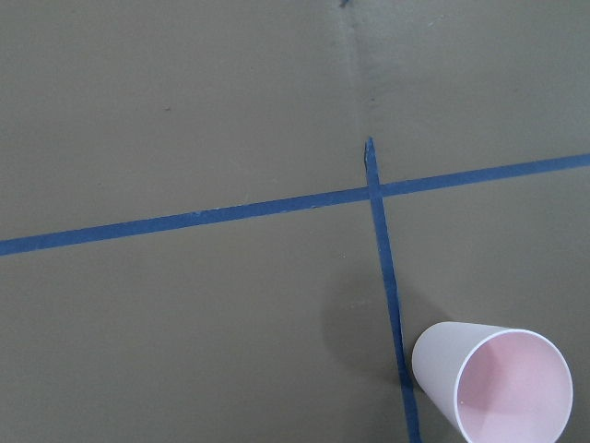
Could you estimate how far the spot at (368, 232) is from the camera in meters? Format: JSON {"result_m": 0.329}
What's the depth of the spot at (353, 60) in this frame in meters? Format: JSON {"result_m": 0.335}
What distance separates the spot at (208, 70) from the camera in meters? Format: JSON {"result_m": 0.318}
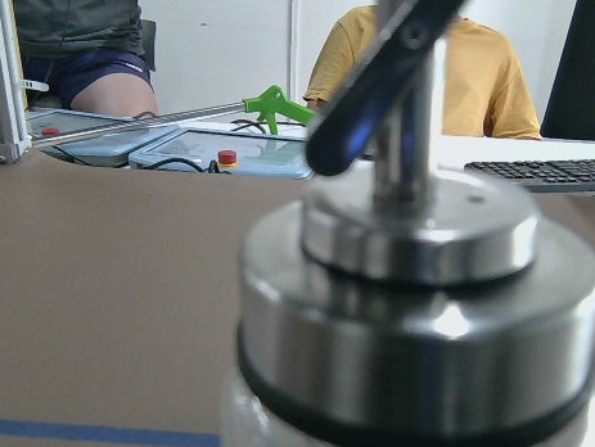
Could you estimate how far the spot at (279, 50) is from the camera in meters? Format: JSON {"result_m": 2.401}
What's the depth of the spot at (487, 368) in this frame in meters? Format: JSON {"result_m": 0.221}
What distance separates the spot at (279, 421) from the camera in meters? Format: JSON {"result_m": 0.245}
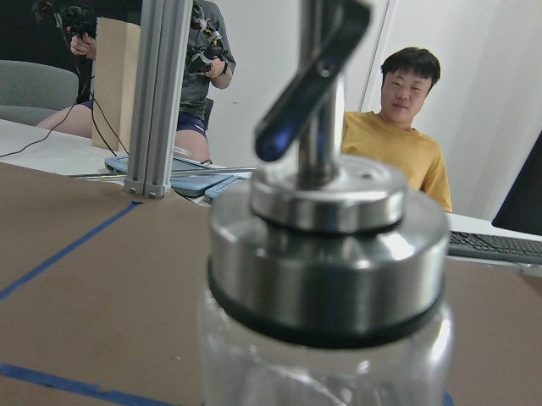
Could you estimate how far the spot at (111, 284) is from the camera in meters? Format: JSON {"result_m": 0.392}
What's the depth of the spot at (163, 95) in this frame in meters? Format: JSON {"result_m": 0.572}
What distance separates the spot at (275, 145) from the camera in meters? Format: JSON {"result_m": 0.188}
